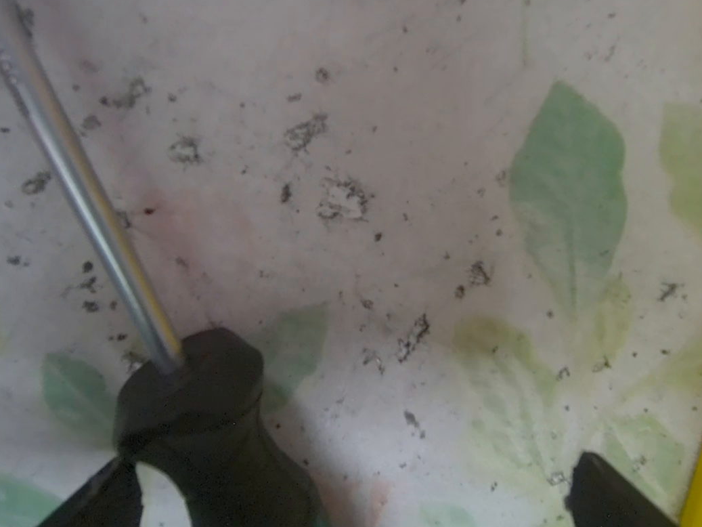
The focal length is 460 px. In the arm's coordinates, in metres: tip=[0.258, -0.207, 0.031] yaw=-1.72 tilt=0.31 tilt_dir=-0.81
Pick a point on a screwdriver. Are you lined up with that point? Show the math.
Screwdriver: at (217, 467)
Going straight down, the gripper lands at: (345, 431)
Gap right in the image: about -0.027 m
Gap up in the image: about 0.010 m, after correcting for the viewing angle (in raw pixels, the point is below the landing spot)
Image right, in the arm's axes = (cos(yaw), sin(yaw)) = (cos(-1.72), sin(-1.72)) = (-0.149, -0.989)
Image up, in the arm's axes = (-sin(yaw), cos(yaw)) = (0.989, -0.149)
Move = gap right * image right + gap up * image up = -0.027 * (-0.149, -0.989) + 0.010 * (0.989, -0.149) = (0.014, 0.025) m
New position = tip + move = (0.258, -0.207) + (0.014, 0.025) = (0.272, -0.182) m
Distance to move = sqrt(0.014^2 + 0.025^2) = 0.029 m
Lined up (within 0.02 m)? 0.029 >= 0.02, so no
